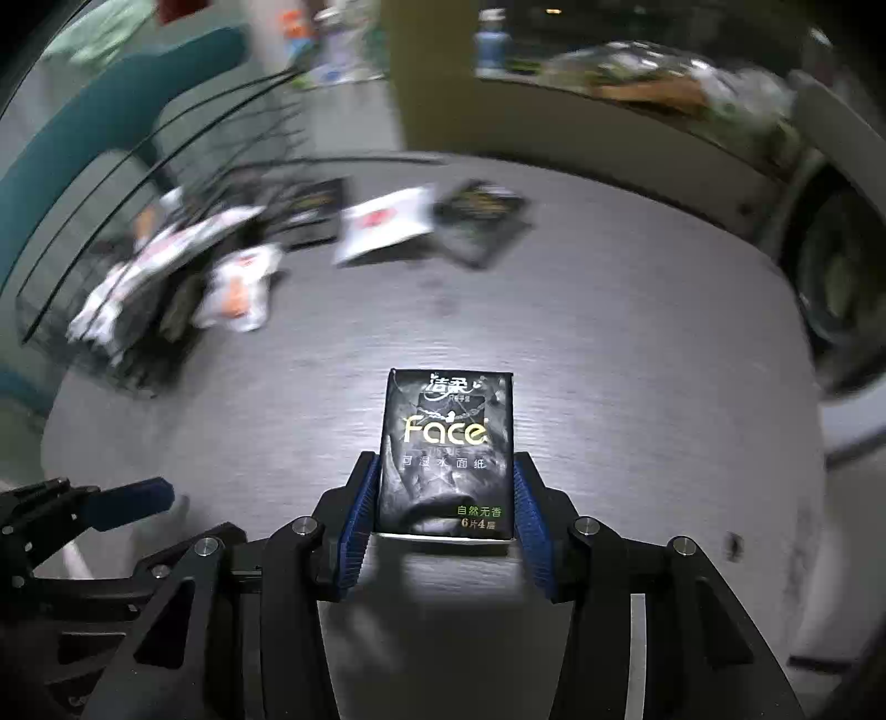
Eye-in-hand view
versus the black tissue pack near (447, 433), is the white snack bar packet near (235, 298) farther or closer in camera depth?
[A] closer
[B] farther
B
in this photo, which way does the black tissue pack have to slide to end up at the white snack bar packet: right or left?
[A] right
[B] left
B
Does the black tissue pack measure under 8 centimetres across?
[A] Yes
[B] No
A
